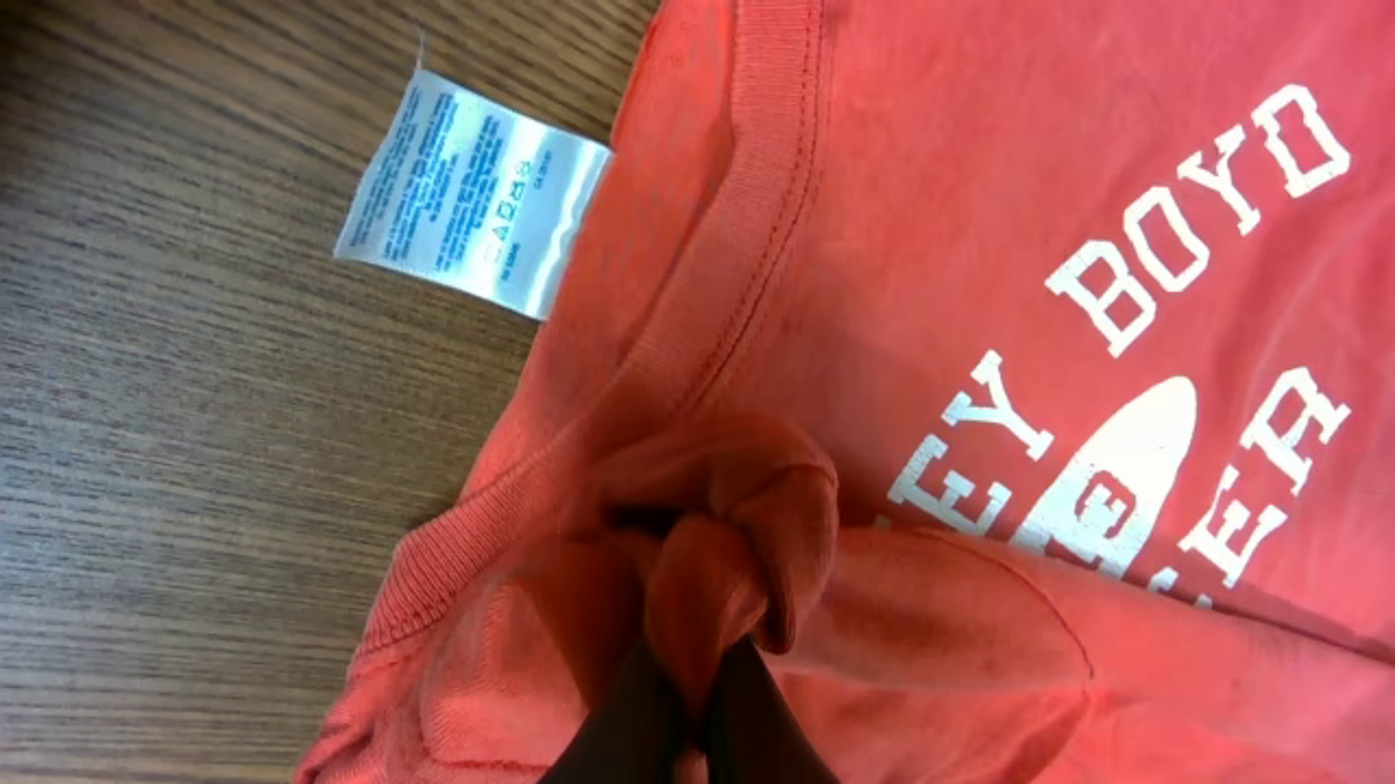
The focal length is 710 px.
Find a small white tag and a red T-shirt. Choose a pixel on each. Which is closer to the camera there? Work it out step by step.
Small white tag: at (482, 177), depth ≈ 12.7 cm
Red T-shirt: at (990, 229), depth ≈ 17.0 cm
Compare the depths: 12.7 < 17.0
Closer to the camera: small white tag
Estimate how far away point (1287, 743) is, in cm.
30.4
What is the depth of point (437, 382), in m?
0.135
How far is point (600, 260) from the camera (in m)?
0.138
